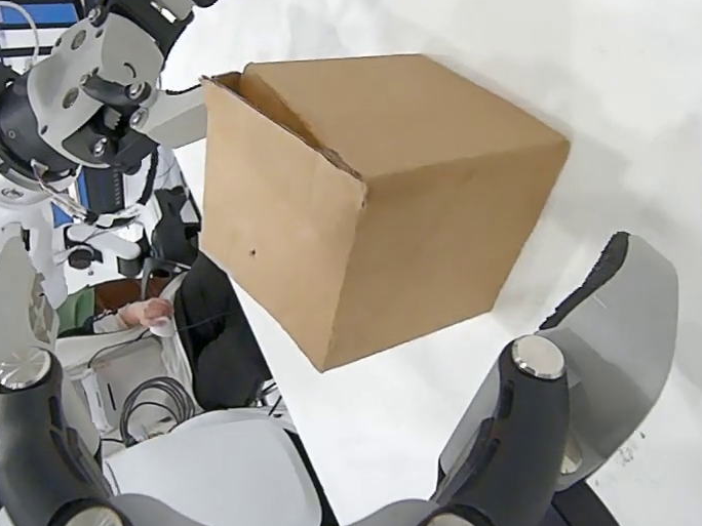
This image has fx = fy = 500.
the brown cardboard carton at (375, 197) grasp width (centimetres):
12.0
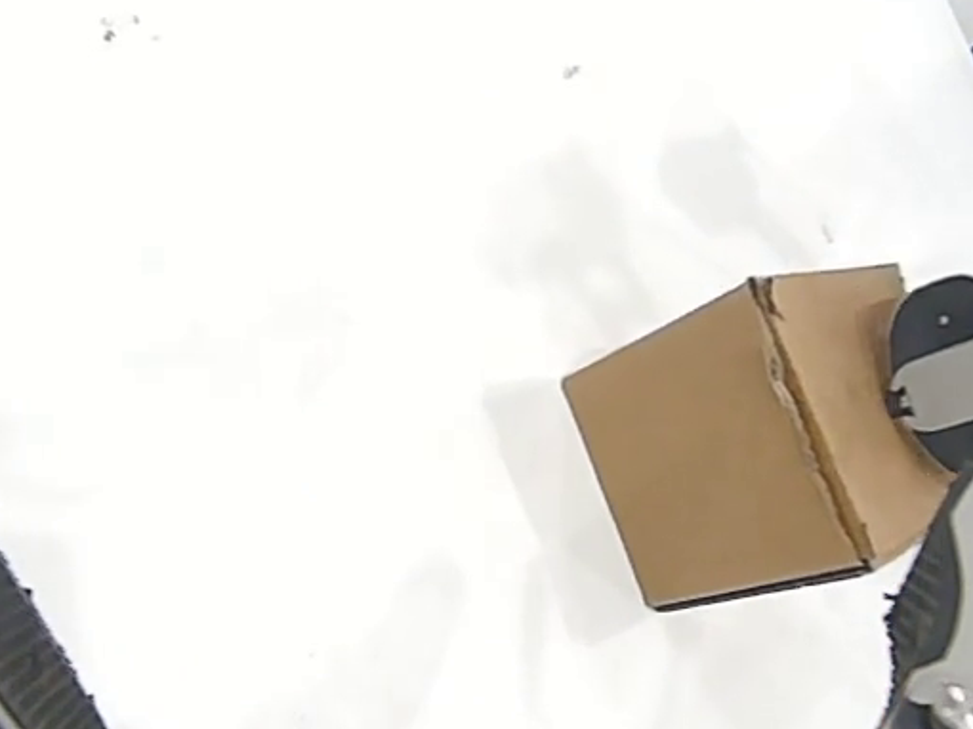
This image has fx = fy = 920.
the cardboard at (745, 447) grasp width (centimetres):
8.9
